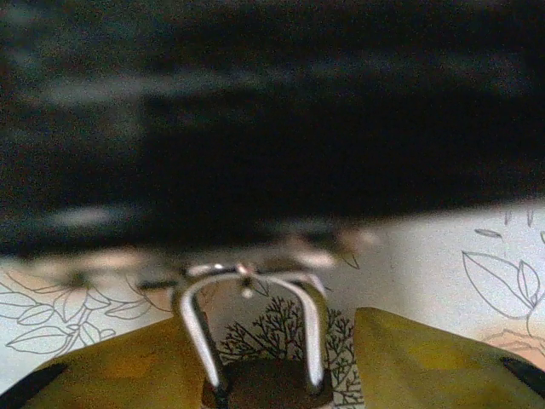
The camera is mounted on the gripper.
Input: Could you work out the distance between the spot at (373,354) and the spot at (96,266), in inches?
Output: 3.2 inches
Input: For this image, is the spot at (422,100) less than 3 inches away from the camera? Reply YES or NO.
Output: NO
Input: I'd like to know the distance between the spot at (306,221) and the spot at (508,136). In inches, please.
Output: 2.6 inches
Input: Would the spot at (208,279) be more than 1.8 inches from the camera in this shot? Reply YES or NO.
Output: YES
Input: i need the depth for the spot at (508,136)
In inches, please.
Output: 3.9 inches
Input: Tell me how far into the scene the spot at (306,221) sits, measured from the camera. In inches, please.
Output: 3.9 inches
